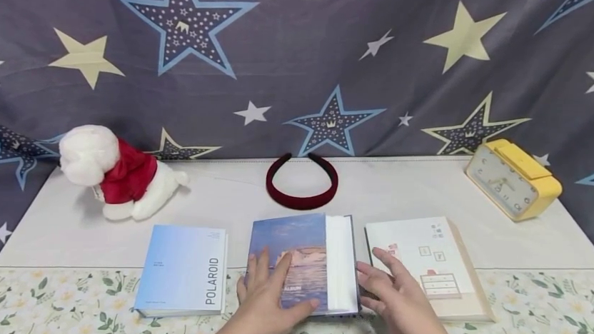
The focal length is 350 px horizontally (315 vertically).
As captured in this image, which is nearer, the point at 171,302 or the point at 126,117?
the point at 171,302

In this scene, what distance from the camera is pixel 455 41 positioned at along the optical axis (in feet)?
1.880

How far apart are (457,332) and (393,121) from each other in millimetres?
404

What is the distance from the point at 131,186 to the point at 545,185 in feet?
2.205

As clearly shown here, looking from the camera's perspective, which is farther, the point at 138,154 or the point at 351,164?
the point at 351,164

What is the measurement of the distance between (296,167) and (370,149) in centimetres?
16.3

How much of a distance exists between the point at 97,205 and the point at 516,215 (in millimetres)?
771

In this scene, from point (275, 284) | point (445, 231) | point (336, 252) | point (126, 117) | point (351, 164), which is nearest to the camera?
point (275, 284)

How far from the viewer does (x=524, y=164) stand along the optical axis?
59.4 centimetres

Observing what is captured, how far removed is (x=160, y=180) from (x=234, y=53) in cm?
28.2

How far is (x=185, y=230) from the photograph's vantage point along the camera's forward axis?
0.555m

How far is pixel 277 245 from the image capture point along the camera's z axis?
0.546 metres

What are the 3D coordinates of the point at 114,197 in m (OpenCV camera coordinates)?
(-0.314, 0.058, 0.574)

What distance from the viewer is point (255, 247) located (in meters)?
0.553

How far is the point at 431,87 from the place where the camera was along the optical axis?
617 millimetres

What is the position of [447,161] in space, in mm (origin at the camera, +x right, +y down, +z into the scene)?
(313, -12, 744)

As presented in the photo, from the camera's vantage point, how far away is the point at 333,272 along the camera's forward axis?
0.487 m

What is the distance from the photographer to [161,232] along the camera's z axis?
0.545 meters

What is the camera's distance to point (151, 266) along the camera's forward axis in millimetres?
501

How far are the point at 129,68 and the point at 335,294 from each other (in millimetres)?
500

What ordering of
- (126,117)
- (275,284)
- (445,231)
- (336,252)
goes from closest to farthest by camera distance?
(275,284) → (336,252) → (445,231) → (126,117)

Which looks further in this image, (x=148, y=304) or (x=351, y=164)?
(x=351, y=164)

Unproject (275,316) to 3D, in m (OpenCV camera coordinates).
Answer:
(-0.026, 0.198, 0.403)
